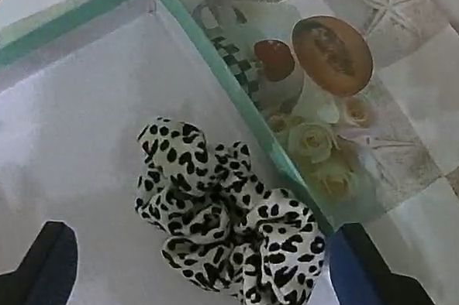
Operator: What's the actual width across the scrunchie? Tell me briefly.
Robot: From the image, the width of the scrunchie is estimated at 5.1 cm.
